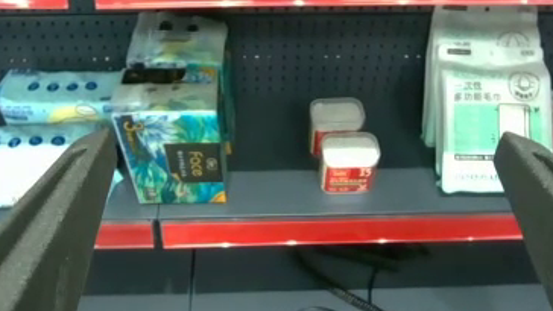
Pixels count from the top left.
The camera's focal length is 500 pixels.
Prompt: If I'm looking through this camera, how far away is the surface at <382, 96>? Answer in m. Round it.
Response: around 0.95 m

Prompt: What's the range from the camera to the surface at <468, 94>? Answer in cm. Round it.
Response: around 79 cm

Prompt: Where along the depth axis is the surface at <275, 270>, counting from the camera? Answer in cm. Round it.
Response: around 108 cm

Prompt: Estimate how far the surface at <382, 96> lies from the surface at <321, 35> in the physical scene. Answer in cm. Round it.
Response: around 18 cm

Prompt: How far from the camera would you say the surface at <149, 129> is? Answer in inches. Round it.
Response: around 25 in

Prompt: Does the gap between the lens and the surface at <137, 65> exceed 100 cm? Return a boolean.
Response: false

